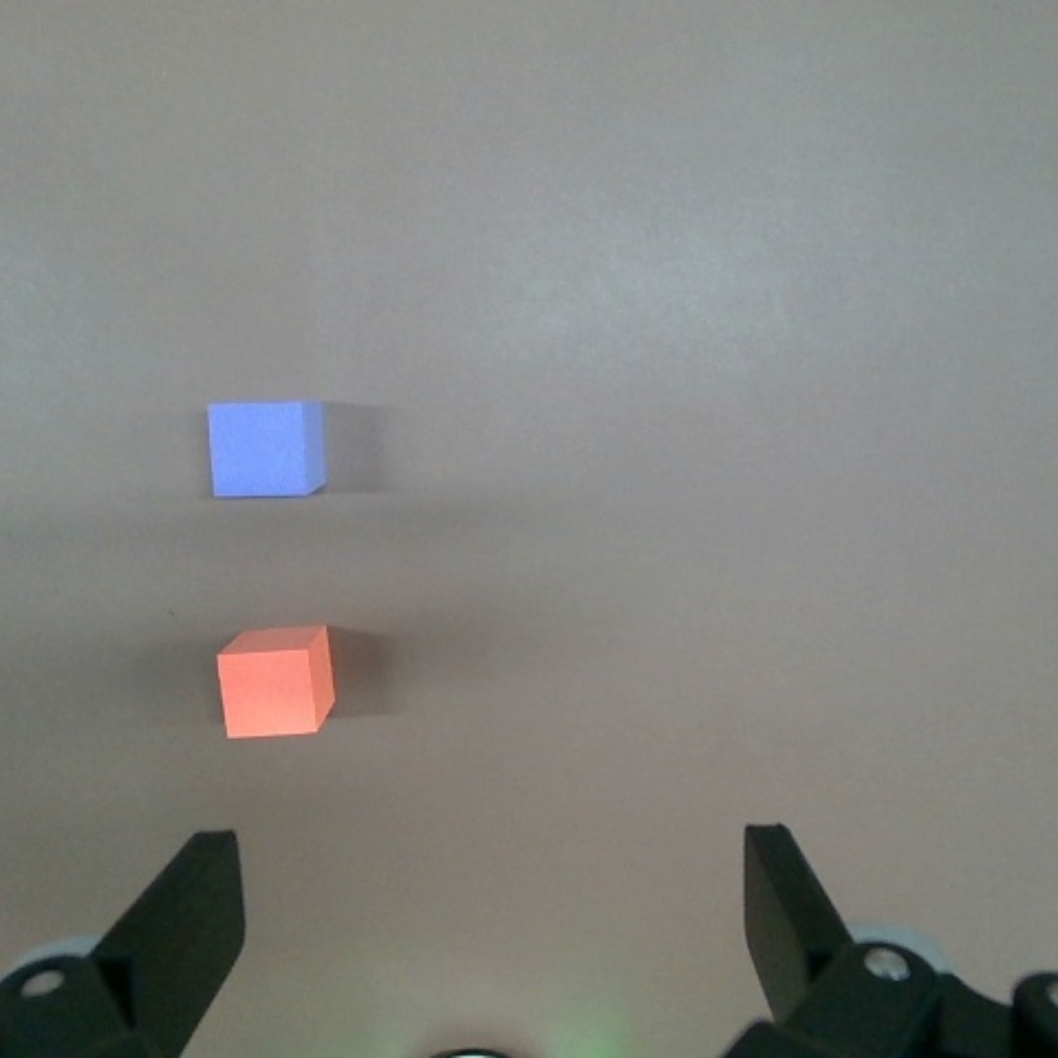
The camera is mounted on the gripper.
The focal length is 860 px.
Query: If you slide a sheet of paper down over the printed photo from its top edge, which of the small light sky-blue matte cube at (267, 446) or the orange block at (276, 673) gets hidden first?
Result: the small light sky-blue matte cube
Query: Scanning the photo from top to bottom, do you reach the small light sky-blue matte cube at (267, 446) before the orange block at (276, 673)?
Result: yes
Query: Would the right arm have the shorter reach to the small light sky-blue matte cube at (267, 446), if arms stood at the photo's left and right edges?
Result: no
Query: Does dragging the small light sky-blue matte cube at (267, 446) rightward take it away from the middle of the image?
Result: no
